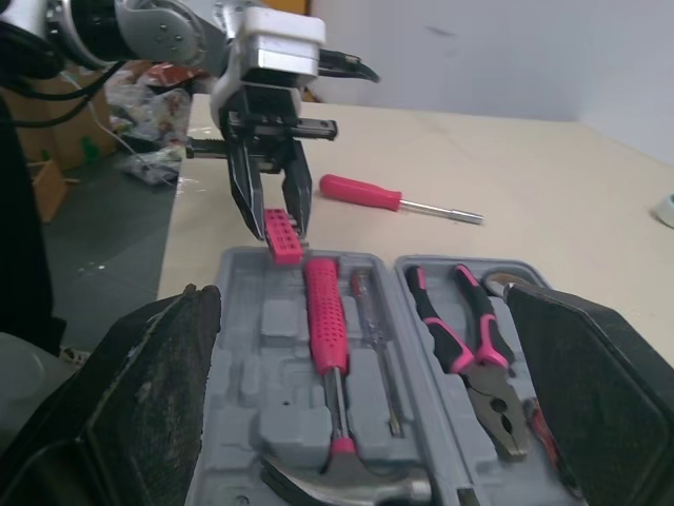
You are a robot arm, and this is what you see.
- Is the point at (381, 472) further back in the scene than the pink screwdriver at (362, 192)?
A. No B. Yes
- A
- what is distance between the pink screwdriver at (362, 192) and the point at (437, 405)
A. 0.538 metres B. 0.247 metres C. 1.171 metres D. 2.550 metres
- B
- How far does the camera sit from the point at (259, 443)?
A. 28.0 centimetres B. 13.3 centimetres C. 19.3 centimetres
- C
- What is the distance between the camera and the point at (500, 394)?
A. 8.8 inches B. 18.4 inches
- A
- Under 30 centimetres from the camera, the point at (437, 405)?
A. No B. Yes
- B
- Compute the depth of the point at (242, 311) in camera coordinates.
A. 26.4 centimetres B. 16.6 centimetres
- A
